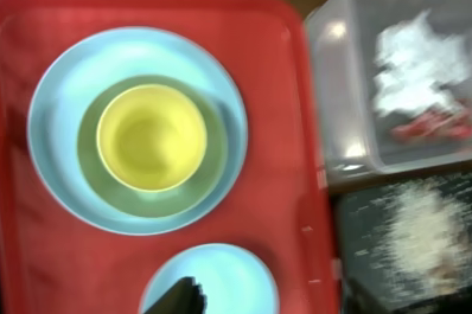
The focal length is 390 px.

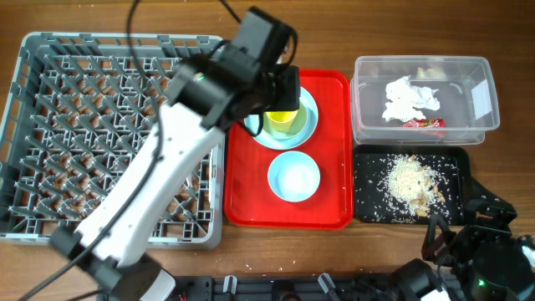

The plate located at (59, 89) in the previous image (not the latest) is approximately 185 mm in width.
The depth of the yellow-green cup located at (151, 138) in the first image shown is 309 mm.
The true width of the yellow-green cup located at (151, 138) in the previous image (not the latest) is 81 mm.
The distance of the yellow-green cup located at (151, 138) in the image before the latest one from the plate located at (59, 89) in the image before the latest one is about 95 mm.
